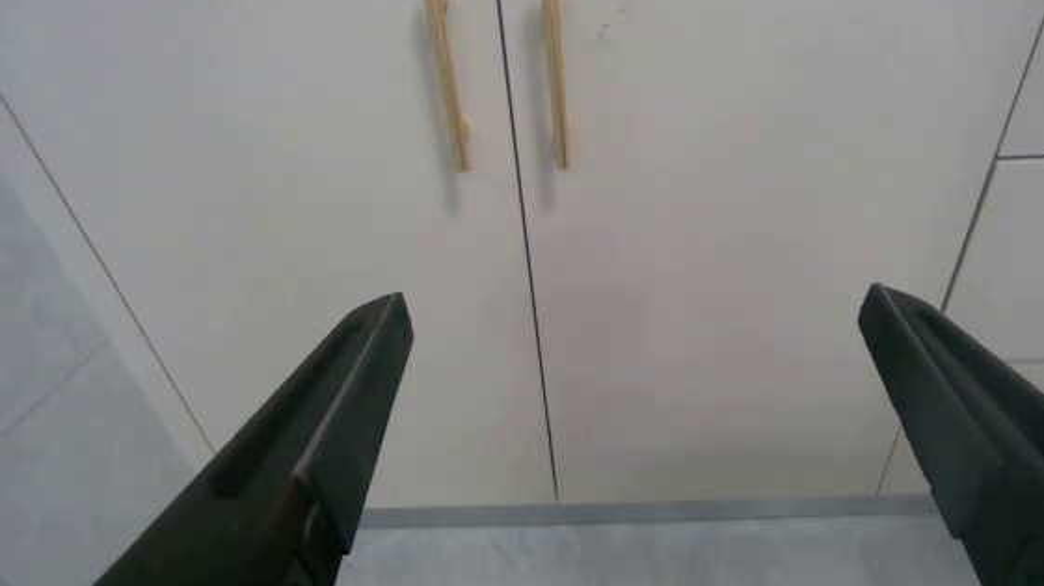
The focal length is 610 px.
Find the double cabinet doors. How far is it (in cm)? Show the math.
Position in the image: (747, 216)
Edges: (95, 250), (959, 250)
Span in pixels = 959 - 95 = 864 px
Real span ≈ 78.5 cm
Depth = focal length × real span / span in pixels = 610 × 78.5 / 864 = 55.4 cm
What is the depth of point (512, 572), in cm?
79.3
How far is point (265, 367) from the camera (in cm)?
61.9
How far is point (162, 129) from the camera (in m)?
0.477
